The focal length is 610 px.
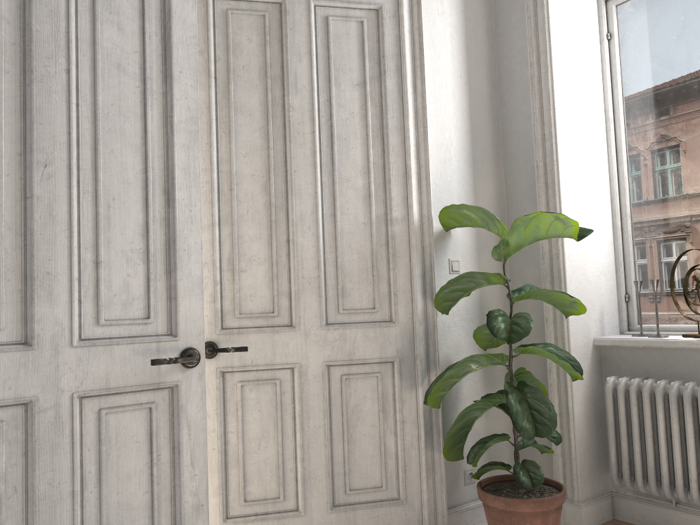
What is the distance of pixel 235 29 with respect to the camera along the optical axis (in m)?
2.92

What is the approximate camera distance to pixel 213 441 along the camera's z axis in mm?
2741

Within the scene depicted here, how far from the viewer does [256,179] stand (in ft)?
9.48

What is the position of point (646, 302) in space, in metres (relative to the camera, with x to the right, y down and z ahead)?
(1.61, 0.19, 3.29)

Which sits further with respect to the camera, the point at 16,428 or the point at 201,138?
the point at 201,138

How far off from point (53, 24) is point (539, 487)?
274 centimetres

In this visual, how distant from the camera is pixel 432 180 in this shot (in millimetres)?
3117

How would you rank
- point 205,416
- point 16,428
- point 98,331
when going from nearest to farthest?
point 16,428 < point 98,331 < point 205,416

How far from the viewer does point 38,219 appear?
205cm

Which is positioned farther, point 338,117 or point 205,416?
point 338,117

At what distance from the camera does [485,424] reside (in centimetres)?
321

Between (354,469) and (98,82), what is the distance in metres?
2.01

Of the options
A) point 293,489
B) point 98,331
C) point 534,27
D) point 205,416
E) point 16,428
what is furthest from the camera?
point 534,27

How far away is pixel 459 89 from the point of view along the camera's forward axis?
3289mm

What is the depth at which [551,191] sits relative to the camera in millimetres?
3179

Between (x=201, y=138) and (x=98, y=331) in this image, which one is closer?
(x=98, y=331)

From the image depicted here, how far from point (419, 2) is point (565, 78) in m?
0.88

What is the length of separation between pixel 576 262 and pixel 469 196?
0.66m

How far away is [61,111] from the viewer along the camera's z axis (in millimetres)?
2123

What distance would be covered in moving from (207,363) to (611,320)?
2160mm

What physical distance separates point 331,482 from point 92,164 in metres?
1.75

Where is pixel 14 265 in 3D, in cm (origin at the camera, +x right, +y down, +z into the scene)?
(-112, -1, 202)

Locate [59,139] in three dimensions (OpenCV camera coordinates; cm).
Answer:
(-101, -45, 211)
